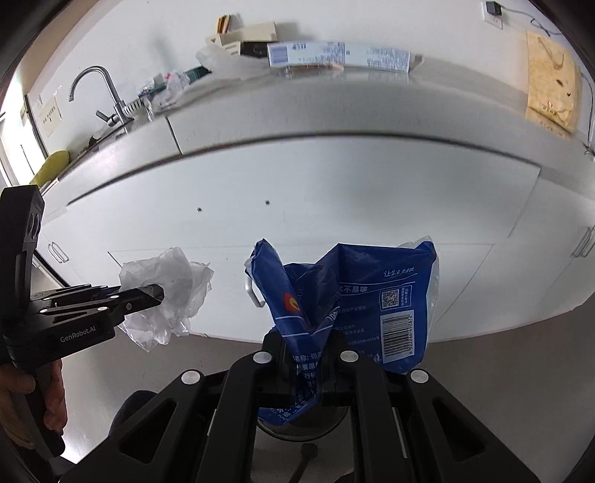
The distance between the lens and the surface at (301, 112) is 167 millimeters.
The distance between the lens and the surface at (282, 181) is 232 millimeters.
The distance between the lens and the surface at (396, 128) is 167 millimeters.
